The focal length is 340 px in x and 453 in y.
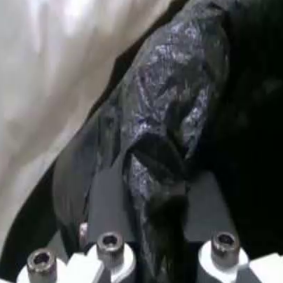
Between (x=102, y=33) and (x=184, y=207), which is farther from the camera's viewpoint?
(x=102, y=33)

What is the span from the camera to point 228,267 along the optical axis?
3.73 inches

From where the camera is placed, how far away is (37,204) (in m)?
0.386

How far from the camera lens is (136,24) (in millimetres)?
527

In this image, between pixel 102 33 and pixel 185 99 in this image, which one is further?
pixel 102 33

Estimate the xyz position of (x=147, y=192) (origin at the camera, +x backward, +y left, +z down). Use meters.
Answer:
(-0.106, -0.002, 0.012)

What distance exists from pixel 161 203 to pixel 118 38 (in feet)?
1.249

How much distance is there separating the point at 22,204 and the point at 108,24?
0.191 metres

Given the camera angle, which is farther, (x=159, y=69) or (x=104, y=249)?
(x=159, y=69)

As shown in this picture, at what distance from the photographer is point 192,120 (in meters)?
0.120

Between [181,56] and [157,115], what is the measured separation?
0.020m

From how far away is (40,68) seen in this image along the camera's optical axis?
0.323 meters

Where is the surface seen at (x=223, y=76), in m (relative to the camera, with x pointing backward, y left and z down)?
(-0.132, -0.030, -0.018)

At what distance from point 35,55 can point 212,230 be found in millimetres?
256

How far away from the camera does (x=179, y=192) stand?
0.109 m

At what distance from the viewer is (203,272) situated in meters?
0.094

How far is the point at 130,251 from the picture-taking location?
9.8 cm

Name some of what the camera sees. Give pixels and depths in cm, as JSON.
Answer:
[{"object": "black liner", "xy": [270, 80], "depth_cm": 16.8}]
